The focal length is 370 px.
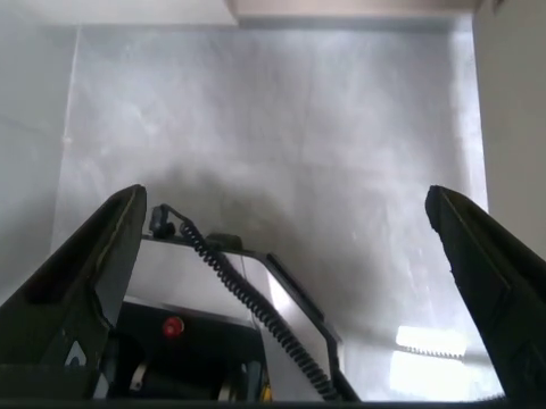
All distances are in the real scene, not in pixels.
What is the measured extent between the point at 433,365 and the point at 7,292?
84.7 cm

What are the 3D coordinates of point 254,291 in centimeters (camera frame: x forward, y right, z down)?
(49.8, -2.6, 11.6)

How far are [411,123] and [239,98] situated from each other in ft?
1.10

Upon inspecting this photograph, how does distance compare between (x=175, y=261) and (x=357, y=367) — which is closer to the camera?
(x=175, y=261)

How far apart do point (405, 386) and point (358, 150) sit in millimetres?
448

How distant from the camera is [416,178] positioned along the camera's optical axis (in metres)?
0.69

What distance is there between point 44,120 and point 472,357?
0.96m

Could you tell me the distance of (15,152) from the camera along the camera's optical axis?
0.72 m

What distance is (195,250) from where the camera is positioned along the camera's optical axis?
1.652ft

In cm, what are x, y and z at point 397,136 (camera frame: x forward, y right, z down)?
(69.3, 22.9, -12.5)

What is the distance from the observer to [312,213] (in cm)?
72.4

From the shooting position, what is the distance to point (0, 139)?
685mm

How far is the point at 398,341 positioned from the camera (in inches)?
27.36

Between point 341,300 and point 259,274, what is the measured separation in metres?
0.26

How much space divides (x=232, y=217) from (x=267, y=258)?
0.682 ft

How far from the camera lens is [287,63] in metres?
0.74

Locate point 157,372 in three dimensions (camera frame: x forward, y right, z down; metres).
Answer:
(0.530, -0.167, 0.242)

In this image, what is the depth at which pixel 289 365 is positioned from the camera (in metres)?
0.49

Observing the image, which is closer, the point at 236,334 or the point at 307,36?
the point at 236,334

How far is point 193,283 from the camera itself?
0.50 metres

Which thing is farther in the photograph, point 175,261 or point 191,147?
point 191,147
